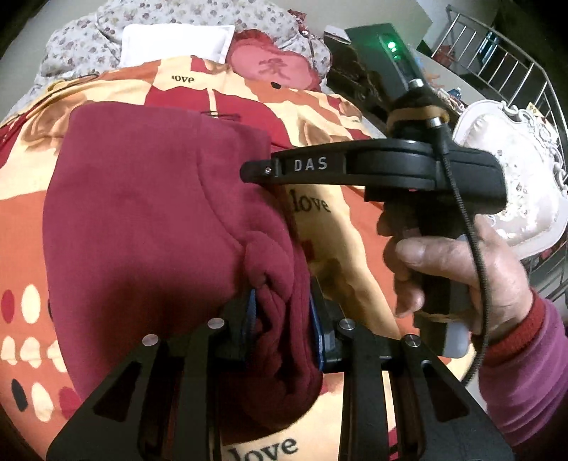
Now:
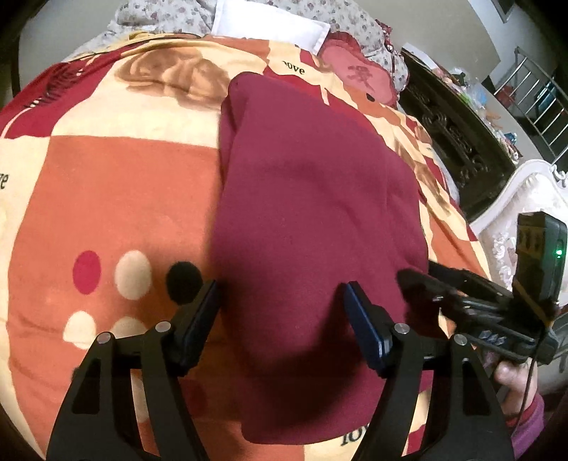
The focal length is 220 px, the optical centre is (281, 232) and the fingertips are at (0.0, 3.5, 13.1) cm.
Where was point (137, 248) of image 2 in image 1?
[32, 282]
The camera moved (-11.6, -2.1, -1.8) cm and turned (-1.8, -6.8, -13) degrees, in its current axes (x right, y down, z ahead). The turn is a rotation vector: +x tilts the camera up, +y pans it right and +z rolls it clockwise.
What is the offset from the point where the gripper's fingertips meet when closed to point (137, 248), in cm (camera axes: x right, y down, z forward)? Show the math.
Match in image 1: (32, 282)
Lens distortion: too large to triangulate
Depth by eye ≈ 13.8 cm
Right of the camera ≈ -10.7 cm
Down from the camera ≈ 1.2 cm
Offset = (right, down, depth) - fingertips = (-10.7, 1.2, 13.8) - (0.0, 3.5, 13.1) = (-10.7, -2.3, 0.7) cm
Between the fingers? no
